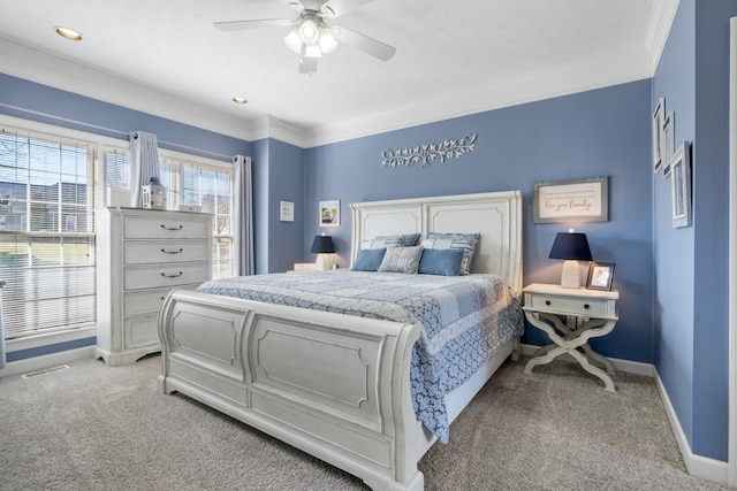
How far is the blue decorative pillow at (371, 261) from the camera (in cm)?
362.3
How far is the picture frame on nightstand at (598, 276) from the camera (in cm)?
294.1
